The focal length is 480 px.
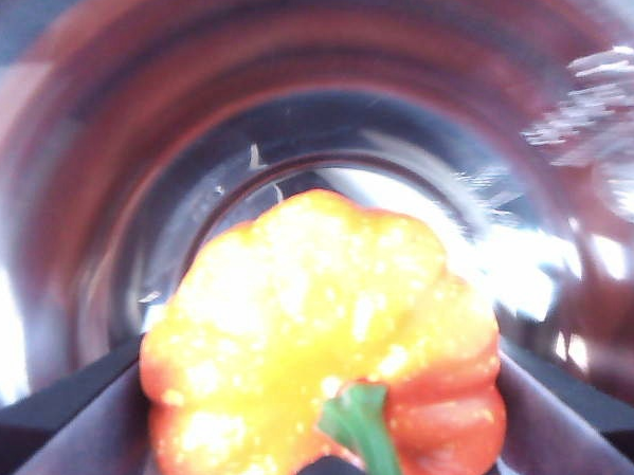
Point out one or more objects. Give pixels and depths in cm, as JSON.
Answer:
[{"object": "orange pumpkin", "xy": [325, 338], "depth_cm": 8.3}]

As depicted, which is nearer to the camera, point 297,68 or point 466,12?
point 466,12

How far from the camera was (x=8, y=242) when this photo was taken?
0.139 meters

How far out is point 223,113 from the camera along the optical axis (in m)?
0.171

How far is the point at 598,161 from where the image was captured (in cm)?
15.3

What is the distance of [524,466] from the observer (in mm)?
101

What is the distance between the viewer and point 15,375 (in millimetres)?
138

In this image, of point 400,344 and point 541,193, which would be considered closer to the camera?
point 400,344

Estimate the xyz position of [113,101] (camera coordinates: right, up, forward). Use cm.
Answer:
(-6.1, 4.1, 14.6)

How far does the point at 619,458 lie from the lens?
7.4 centimetres

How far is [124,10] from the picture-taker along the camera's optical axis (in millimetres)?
129

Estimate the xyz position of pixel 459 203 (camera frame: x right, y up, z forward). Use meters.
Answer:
(0.060, 0.014, 0.198)

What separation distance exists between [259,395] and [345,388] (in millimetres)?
15

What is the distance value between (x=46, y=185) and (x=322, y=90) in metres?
0.095

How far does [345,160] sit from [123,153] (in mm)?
86

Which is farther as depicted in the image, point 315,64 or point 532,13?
point 315,64

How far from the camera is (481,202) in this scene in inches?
7.55

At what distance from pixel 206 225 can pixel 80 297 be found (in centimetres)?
5.3
